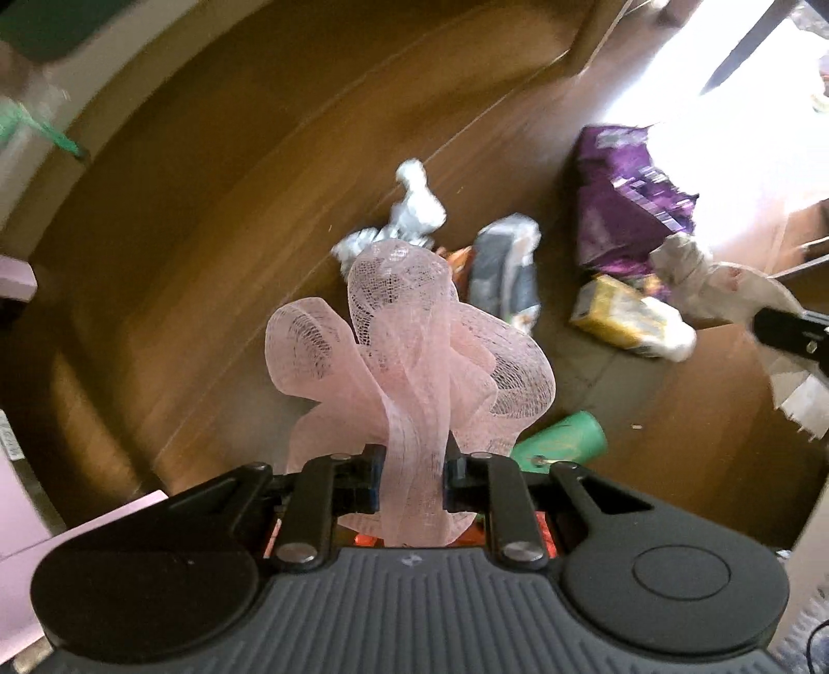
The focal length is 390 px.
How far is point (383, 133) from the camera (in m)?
0.380
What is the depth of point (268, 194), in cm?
37.7
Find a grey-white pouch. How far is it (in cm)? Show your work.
Pixel: (505, 270)
Opposite edges: (470, 269), (536, 274)
Span in pixels = sqrt((536 - 470)**2 + (274 - 269)**2) = 66 px
Actual span ~ 5.7 cm
Distance from the camera = focal length * actual span / span in pixels = 390 * 5.7 / 66 = 33.7 cm
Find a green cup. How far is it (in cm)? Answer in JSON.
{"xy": [565, 441], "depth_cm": 30.0}
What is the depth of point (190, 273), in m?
0.372
